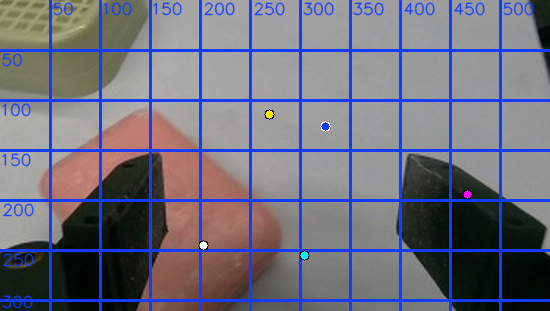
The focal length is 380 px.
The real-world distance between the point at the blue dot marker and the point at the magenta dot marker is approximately 11 cm.
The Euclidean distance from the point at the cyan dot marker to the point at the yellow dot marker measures 7 cm.
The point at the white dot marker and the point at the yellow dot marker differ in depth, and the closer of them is the point at the white dot marker.
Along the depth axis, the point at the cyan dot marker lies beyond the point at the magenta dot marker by 7 cm.
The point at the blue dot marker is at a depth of 18 cm.
